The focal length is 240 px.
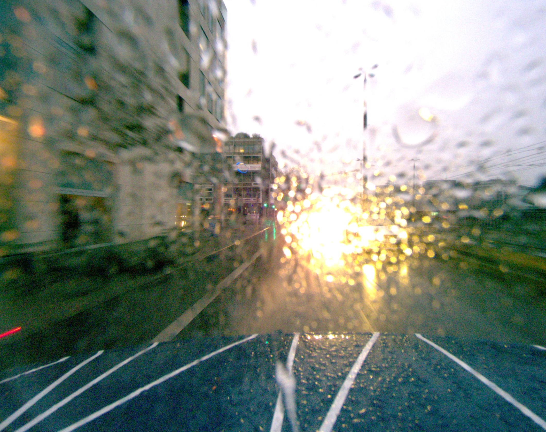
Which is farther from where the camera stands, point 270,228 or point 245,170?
point 245,170

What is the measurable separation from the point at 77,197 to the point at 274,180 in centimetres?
5937

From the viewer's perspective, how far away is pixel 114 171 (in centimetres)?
1093

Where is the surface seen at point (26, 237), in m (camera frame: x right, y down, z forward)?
(-7.10, 0.63, 7.72)

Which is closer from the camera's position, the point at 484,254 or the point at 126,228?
the point at 484,254

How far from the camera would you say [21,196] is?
7.62m

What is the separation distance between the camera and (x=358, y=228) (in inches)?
389

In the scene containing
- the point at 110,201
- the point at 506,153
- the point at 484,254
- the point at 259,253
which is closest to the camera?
the point at 484,254

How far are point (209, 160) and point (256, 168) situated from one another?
49300 millimetres

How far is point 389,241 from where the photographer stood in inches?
353

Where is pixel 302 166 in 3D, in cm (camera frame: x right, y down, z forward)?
(979, -1528, 7278)

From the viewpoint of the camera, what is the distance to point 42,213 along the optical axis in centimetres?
817

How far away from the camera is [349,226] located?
10.7m

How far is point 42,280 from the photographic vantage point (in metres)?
4.75

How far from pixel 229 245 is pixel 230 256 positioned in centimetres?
296

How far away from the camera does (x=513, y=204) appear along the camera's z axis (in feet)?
162

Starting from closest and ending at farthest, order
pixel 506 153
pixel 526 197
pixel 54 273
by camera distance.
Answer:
pixel 54 273
pixel 506 153
pixel 526 197

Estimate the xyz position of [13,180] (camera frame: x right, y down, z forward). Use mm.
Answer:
(-7334, -1025, 7606)

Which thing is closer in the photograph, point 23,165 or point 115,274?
point 115,274

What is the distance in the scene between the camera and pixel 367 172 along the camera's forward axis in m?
21.2

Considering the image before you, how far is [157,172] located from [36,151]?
5873 millimetres

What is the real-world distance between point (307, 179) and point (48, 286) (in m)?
65.7

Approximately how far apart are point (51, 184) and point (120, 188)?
2794mm
